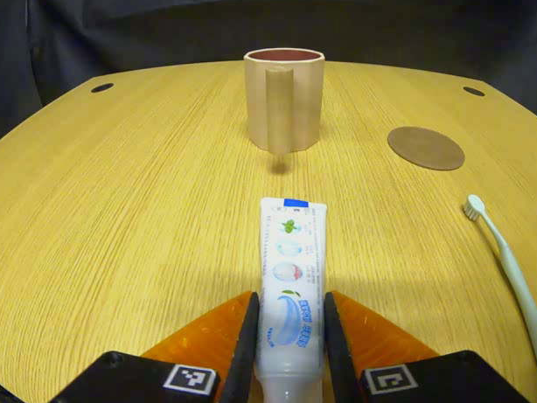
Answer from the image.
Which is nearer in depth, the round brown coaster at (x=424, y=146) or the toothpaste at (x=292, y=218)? toothpaste
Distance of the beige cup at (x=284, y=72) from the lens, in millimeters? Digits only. 192
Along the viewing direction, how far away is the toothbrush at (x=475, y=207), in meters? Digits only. 0.190
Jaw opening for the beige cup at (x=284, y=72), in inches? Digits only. 2.7
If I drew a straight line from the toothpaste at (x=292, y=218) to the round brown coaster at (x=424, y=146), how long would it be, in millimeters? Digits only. 210
